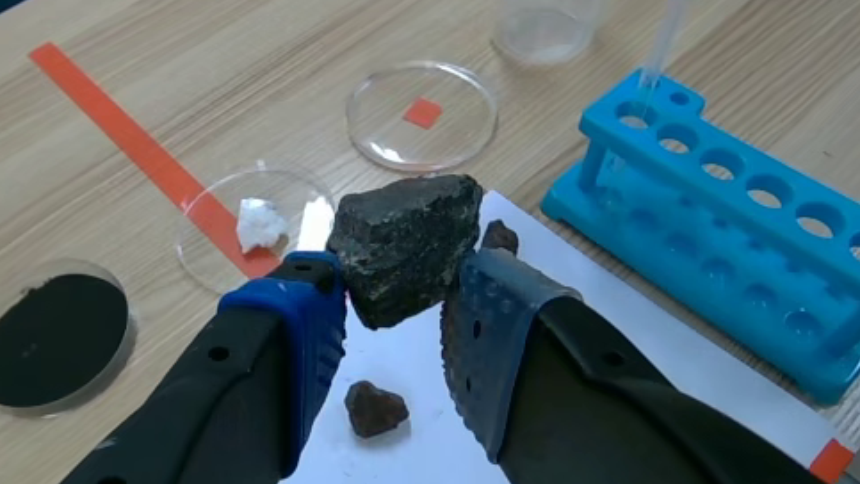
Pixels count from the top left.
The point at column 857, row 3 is 0 centimeters above the table.
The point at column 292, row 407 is 19 centimeters above the table.
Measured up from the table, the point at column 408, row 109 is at 0 centimeters.
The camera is 31 centimeters above the table.
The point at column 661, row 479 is 22 centimeters above the table.
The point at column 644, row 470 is 22 centimeters above the table.
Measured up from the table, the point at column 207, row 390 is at 22 centimeters.
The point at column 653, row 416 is 22 centimeters above the table.
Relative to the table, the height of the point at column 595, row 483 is 21 centimeters.
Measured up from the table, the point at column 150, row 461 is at 23 centimeters.
